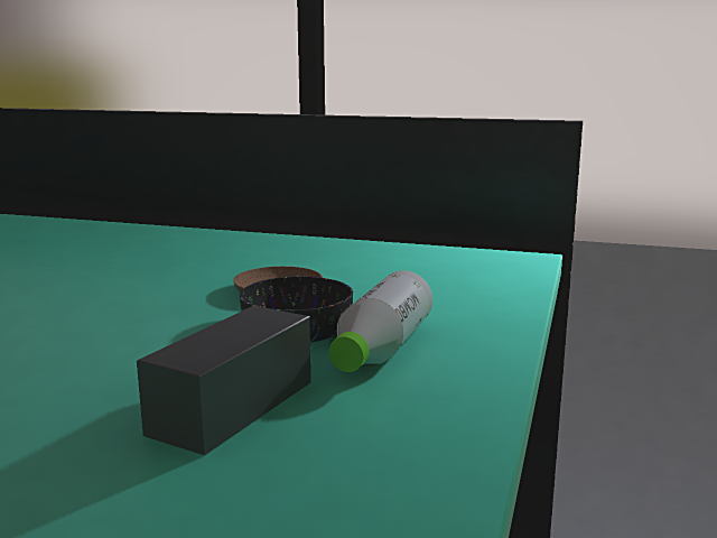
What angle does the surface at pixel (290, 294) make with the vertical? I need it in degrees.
15

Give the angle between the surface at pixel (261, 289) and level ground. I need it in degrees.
85

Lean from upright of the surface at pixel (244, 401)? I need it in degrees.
0

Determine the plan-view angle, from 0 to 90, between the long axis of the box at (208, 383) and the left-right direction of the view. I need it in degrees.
61

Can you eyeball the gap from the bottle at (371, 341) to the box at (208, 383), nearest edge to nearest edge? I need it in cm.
1.5

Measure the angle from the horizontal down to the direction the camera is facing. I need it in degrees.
16

